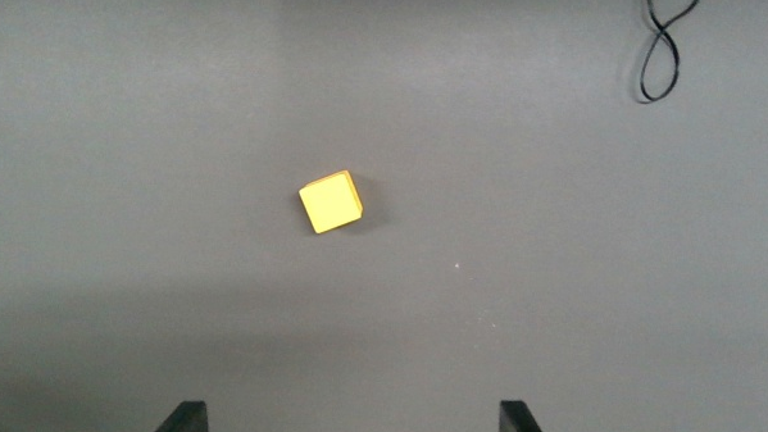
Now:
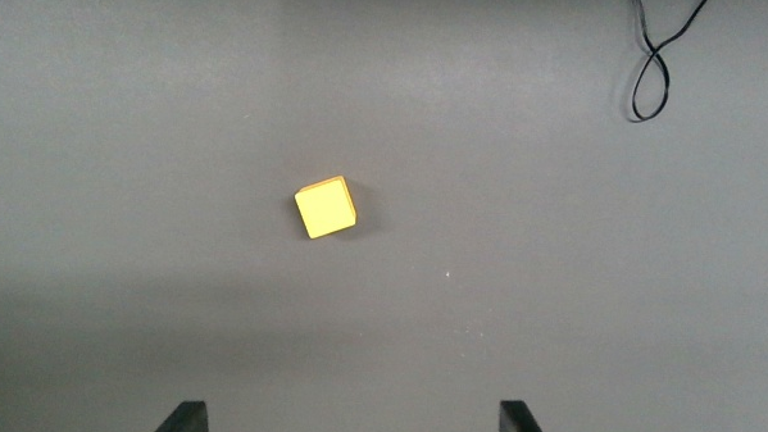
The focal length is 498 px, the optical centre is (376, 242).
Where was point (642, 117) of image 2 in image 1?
[652, 98]
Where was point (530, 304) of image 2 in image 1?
[542, 293]
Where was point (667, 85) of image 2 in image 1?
[676, 63]
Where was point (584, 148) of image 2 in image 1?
[592, 132]
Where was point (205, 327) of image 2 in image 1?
[218, 325]
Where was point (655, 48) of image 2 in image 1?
[663, 25]
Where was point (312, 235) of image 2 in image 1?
[318, 230]
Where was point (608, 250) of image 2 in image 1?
[621, 236]
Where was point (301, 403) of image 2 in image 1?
[316, 399]
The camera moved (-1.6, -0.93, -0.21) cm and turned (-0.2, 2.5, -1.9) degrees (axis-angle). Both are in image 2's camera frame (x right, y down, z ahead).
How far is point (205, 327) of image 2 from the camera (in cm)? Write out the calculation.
In image 1: (218, 325)
Lens distortion: small
Without the rotation = (218, 325) rotated by (0.2, -2.5, 1.9) degrees = (191, 319)
Shift in x = 191 - 205 = -14 px
Pixels from centre = 191 - 376 = -185 px
Depth = (focal length * move right - pixels from centre * move ahead) / shift = (498 * (-1.6) - (-185) * (-0.21)) / (-14) = (-796.8 - 38.85) / (-14) = -835.65 / (-14) = 59.7 cm
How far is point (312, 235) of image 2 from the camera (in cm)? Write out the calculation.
In image 1: (318, 230)
Lens distortion: small
Without the rotation = (318, 230) rotated by (0.2, -2.5, 1.9) degrees = (296, 226)
Shift in x = 296 - 312 = -16 px
Pixels from centre = 296 - 376 = -80 px
Depth = (focal length * move right - pixels from centre * move ahead) / shift = (498 * (-1.6) - (-80) * (-0.21)) / (-16) = (-796.8 - 16.8) / (-16) = -813.6 / (-16) = 50.9 cm
